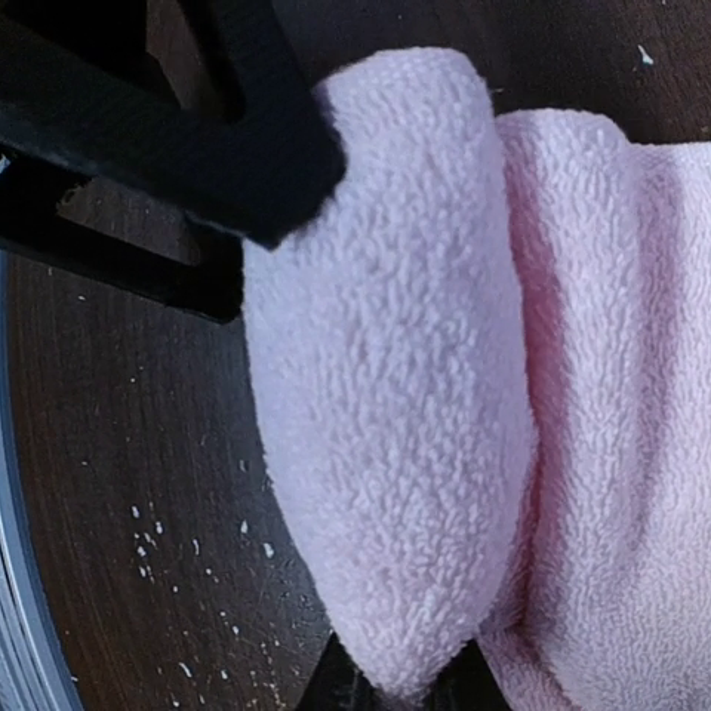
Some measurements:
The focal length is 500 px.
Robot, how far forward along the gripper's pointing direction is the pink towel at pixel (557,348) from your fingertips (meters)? approx. 0.014 m
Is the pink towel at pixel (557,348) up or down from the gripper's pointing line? up
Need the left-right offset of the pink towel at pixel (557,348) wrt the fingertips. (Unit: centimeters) right: 2.6 cm
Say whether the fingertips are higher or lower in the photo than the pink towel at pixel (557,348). lower
